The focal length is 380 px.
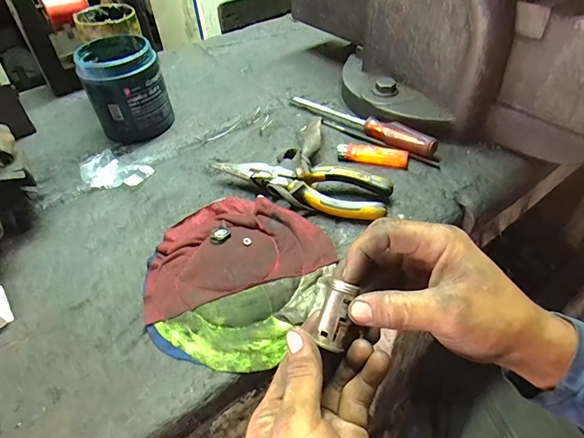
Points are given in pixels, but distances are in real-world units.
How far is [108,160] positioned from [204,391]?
1.008 ft

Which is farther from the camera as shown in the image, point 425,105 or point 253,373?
point 425,105

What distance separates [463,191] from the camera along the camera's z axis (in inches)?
15.76

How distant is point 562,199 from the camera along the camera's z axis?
1038 millimetres

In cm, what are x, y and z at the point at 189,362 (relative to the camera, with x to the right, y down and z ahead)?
(-7.8, 10.9, 29.3)

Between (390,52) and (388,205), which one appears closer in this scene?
(388,205)

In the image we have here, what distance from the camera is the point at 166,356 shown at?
299 mm

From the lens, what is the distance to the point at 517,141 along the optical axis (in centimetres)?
42.3

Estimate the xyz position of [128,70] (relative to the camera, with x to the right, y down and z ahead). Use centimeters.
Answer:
(-18.7, -17.0, 43.8)

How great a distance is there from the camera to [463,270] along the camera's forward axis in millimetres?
246

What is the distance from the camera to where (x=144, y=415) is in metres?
0.267

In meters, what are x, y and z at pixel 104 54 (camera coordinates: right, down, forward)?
(-0.236, -0.207, 0.481)

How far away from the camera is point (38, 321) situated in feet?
1.072

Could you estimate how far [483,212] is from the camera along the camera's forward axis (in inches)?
15.45

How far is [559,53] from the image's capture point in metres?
0.351

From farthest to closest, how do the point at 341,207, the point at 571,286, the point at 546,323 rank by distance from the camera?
the point at 571,286 > the point at 341,207 > the point at 546,323

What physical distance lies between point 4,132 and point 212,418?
0.329 m

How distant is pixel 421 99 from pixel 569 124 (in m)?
0.158

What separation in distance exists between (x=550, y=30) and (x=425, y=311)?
299mm

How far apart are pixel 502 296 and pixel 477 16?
0.920ft

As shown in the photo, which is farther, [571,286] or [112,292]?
[571,286]

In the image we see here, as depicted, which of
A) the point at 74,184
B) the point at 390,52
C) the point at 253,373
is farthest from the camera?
the point at 390,52

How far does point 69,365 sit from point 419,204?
343mm
